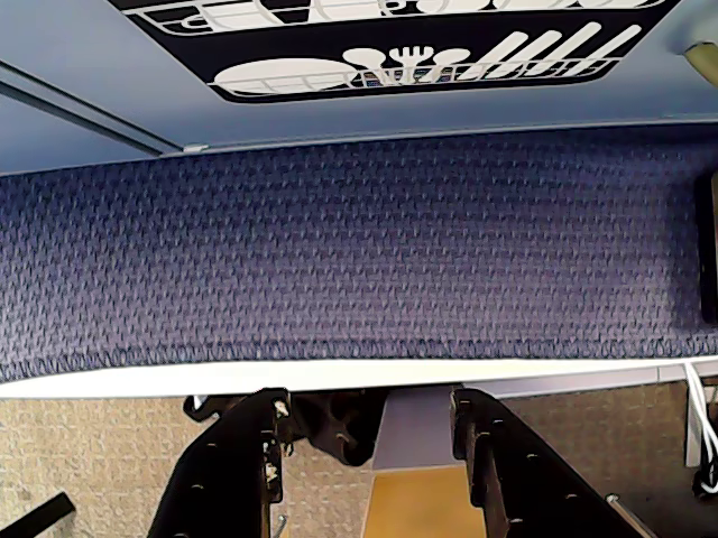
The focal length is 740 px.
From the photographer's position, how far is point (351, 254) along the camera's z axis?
340mm

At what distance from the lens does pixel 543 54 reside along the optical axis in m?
0.240

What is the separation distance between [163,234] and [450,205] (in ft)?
0.439

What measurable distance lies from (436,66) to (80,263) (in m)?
0.198

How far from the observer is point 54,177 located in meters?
0.336

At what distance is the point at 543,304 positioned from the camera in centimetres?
34.2

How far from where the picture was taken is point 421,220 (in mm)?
339

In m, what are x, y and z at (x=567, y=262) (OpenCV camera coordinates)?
(0.084, -0.001, 0.340)

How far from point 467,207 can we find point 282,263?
0.292ft

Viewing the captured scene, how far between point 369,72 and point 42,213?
18.3 cm

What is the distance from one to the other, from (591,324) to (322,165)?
0.146 metres

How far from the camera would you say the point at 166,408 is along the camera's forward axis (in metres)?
1.093

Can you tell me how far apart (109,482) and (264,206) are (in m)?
0.950

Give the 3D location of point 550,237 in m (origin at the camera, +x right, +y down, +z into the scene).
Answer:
(0.076, -0.013, 0.339)

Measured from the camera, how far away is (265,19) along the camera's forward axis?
0.199 metres

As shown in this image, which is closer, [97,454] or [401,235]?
[401,235]

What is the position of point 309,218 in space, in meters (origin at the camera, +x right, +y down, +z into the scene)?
(-0.035, -0.021, 0.339)

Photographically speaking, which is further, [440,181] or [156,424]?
[156,424]

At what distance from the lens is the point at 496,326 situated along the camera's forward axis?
0.344 meters

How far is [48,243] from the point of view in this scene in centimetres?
33.8

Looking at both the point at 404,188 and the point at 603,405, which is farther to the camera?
the point at 603,405
